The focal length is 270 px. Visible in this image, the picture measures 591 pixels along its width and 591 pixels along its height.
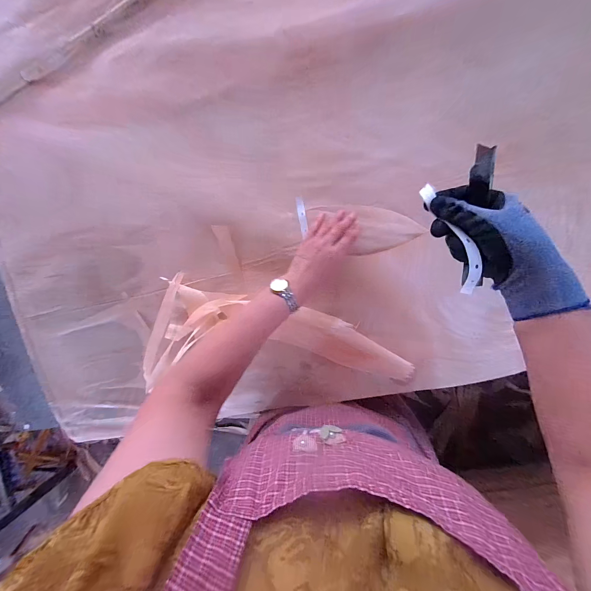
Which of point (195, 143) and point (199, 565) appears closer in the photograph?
point (199, 565)

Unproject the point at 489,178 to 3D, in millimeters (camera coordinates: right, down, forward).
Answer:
(215, -130, 301)

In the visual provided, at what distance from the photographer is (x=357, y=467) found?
0.212m

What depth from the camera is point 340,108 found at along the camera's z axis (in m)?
0.497

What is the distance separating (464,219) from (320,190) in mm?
285

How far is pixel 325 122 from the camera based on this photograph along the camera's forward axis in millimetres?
504

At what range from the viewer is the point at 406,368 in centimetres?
51.8

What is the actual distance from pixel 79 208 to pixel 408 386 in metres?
0.792

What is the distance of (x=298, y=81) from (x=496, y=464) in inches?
59.09

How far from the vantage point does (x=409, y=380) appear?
1.716 ft

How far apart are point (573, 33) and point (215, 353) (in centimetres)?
75.6

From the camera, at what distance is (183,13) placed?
19.73 inches

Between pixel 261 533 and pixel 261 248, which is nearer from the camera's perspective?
pixel 261 533

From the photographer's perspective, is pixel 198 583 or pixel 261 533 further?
pixel 261 533

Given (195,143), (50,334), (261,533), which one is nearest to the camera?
(261,533)

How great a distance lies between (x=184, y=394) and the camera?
12.01 inches

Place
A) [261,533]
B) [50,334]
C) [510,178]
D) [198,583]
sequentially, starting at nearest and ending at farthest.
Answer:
1. [198,583]
2. [261,533]
3. [510,178]
4. [50,334]

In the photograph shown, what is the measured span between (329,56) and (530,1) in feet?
1.135

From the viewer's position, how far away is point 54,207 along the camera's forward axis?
597mm

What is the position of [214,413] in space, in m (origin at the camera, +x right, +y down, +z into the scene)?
(-0.103, 0.150, 0.347)

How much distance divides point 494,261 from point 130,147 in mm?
671

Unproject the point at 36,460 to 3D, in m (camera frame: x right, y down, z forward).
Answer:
(-1.402, 0.896, 1.470)

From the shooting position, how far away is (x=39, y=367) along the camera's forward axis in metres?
0.635
